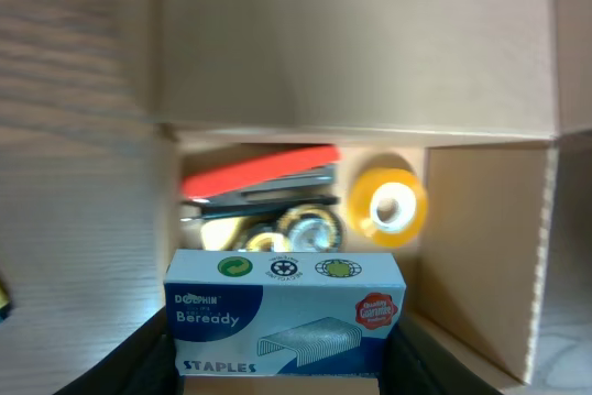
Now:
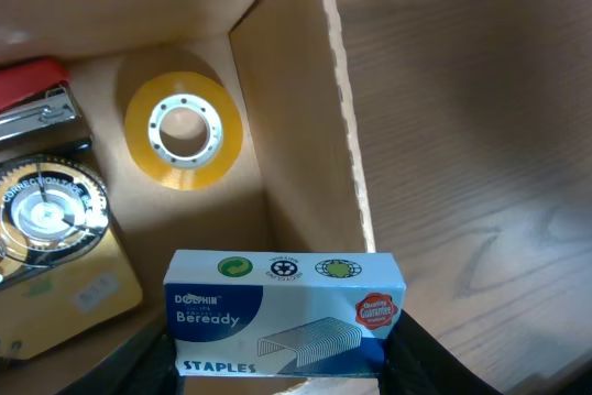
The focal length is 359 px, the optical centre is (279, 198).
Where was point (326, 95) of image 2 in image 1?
[528, 219]
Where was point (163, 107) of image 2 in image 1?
[381, 188]
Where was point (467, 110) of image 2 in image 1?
[571, 236]
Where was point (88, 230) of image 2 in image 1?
hidden
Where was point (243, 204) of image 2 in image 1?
[403, 264]
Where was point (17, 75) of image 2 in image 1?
[316, 153]
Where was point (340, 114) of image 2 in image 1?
[539, 233]
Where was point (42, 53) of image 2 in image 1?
[332, 143]
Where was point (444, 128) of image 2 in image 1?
[551, 245]
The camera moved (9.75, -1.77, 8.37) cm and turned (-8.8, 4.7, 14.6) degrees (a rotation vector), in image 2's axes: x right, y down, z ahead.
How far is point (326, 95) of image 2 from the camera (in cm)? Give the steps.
Match in image 1: (528, 219)
Lens distortion: small
With the camera's turn undone = (528, 219) rotated by (8.8, -4.7, -14.6) degrees = (481, 107)
Shift in x = 481 - 326 = 155 px
Pixels from centre = 481 - 279 = 202 px
Depth = (focal length × move right - pixels from centre × move ahead) / shift = (359 × 9.75 - 202 × 8.37) / 155 = (3500.25 - 1690.74) / 155 = 1809.51 / 155 = 11.7 cm
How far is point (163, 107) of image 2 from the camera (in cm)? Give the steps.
Match in image 1: (381, 188)
Lens distortion: small
With the camera's turn undone = (381, 188) rotated by (8.8, -4.7, -14.6) degrees = (339, 111)
Shift in x = 339 - 163 = 176 px
Pixels from centre = 339 - 279 = 60 px
Depth = (focal length × move right - pixels from centre × move ahead) / shift = (359 × 9.75 - 60 × 8.37) / 176 = (3500.25 - 502.2) / 176 = 2998.05 / 176 = 17.0 cm
